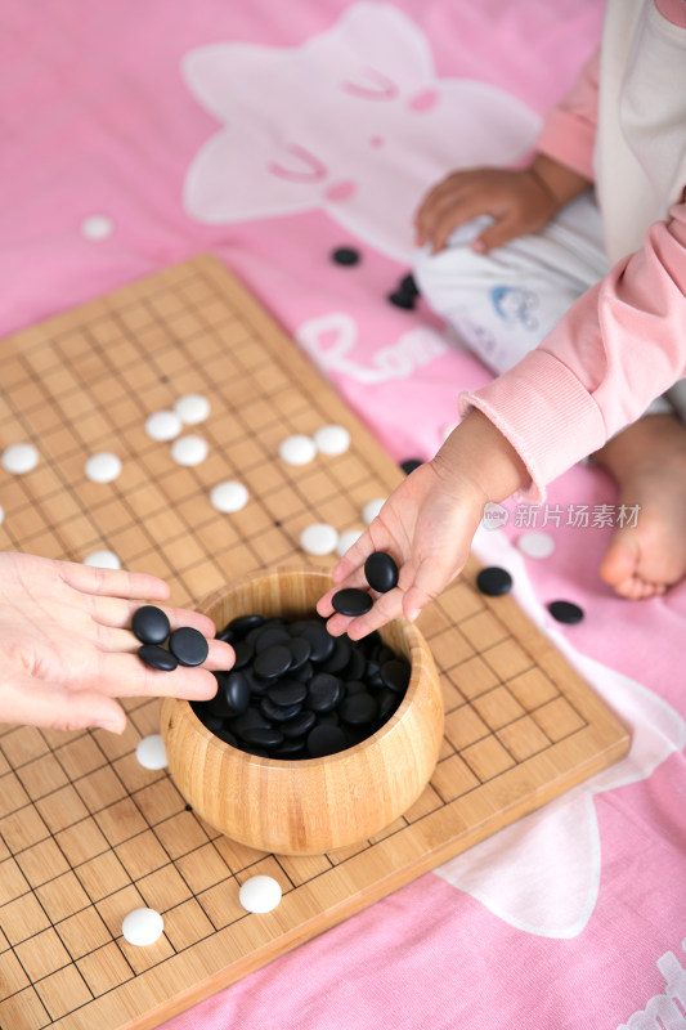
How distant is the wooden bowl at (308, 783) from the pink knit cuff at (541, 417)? 22.4 cm
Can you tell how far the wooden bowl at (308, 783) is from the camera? 77.0 cm
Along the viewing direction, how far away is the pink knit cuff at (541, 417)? 86.2 cm
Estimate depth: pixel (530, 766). 86.8 cm
